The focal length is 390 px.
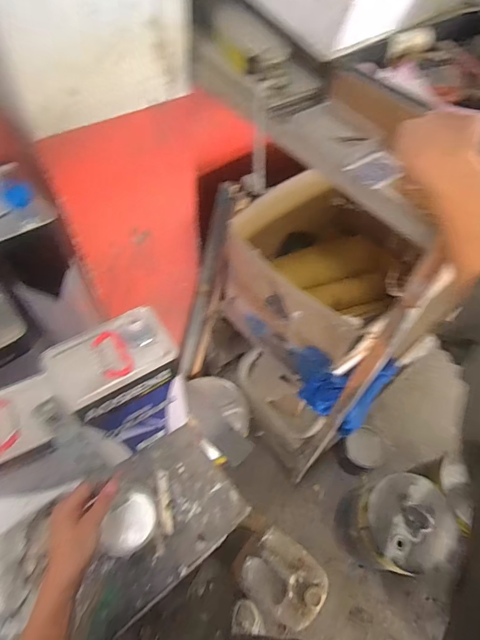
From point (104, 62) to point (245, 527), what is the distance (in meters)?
1.399

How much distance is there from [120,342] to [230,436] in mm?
798

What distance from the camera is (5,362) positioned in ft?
2.093

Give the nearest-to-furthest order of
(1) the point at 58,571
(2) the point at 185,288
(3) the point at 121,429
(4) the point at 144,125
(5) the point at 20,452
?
(1) the point at 58,571 → (5) the point at 20,452 → (3) the point at 121,429 → (4) the point at 144,125 → (2) the point at 185,288

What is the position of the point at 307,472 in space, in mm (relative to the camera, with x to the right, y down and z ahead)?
(259, 584, 1499)

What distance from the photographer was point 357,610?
4.234 ft

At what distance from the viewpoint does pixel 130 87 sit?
598mm

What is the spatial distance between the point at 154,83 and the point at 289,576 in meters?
1.143

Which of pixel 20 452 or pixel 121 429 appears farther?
pixel 121 429

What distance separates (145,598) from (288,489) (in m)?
0.957

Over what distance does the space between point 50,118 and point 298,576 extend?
1.182m

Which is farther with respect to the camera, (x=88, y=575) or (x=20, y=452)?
(x=88, y=575)

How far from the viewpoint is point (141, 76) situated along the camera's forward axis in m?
0.596

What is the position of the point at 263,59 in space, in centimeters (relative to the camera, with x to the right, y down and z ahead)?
(3.3, -37.2, 55.9)

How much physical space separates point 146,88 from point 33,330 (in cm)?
43.6

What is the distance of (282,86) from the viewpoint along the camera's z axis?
0.563m

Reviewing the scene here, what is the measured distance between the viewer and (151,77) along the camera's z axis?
1.984 feet

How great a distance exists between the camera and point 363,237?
114.4 cm

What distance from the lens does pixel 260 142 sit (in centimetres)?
60.6

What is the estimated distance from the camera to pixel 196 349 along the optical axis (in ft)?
4.060

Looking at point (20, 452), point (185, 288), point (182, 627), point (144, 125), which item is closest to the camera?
point (20, 452)

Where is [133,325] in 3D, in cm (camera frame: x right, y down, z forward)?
(-14.9, 0.8, 54.7)

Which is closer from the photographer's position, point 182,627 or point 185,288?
point 185,288
